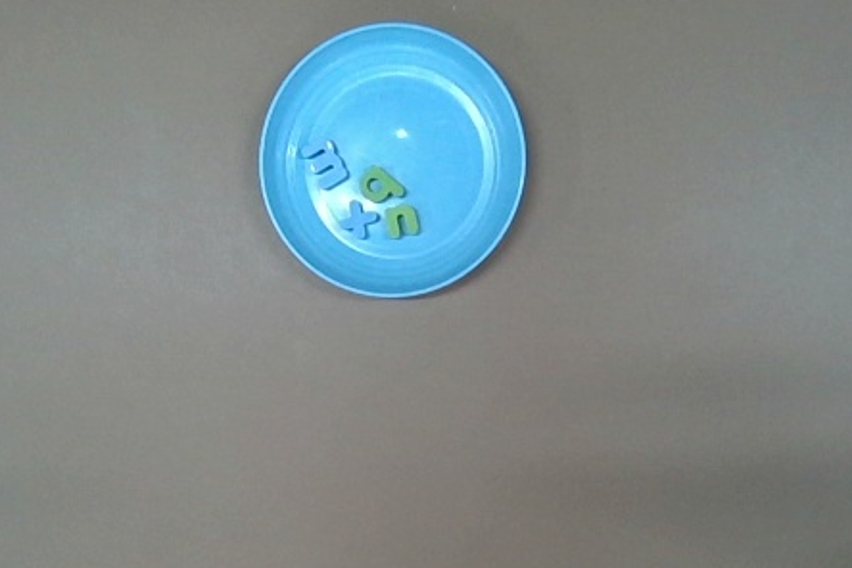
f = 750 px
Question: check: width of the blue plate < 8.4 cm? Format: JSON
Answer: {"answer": false}

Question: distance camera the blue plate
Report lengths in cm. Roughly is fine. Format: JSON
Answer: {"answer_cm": 56}

